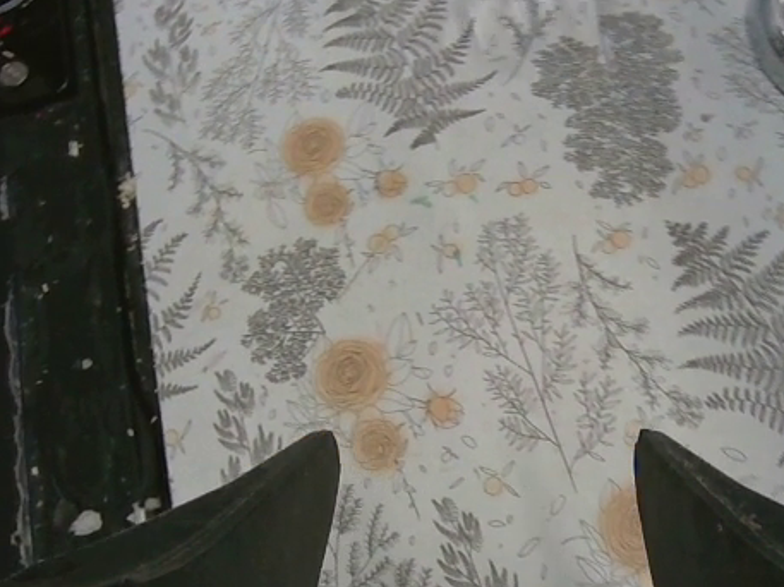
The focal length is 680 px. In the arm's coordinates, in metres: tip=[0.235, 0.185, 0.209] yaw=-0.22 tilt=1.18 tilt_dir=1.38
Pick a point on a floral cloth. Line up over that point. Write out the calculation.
Floral cloth: pixel (474, 241)
Going straight down, the gripper lands at: (523, 519)
Gap right in the picture: about -0.025 m
Gap up in the picture: about 0.152 m
Picture right, in the arm's axes = (cos(yaw), sin(yaw)) = (cos(-0.22), sin(-0.22)) = (0.976, -0.218)
Picture up, in the arm's axes = (-sin(yaw), cos(yaw)) = (0.218, 0.976)
Move = gap right * picture right + gap up * picture up = -0.025 * (0.976, -0.218) + 0.152 * (0.218, 0.976) = (0.009, 0.154) m
Target = tip + move = (0.235, 0.185) + (0.009, 0.154) = (0.244, 0.339) m
Distance to move = sqrt(0.009^2 + 0.154^2) = 0.154 m
Lined up before the move (within 0.02 m)? 0.154 >= 0.02, so no
